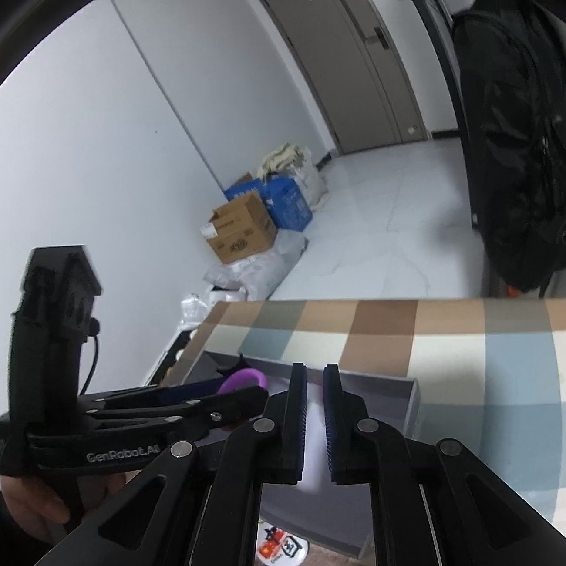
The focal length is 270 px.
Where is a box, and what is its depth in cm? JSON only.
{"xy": [240, 228], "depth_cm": 104.0}
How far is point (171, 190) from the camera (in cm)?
97.4
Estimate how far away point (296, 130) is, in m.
1.780
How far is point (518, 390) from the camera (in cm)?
14.1
